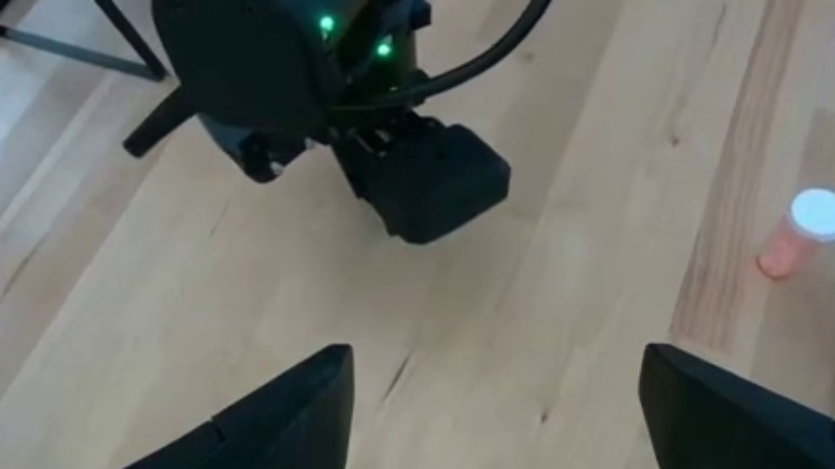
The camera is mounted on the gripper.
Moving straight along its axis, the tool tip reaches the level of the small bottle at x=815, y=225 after 19.7cm.
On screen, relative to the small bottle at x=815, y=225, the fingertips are lower.
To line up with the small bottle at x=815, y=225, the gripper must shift right.
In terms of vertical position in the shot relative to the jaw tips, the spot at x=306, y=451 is further down.
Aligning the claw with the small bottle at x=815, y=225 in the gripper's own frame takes 17.6cm right and 2.6cm down.
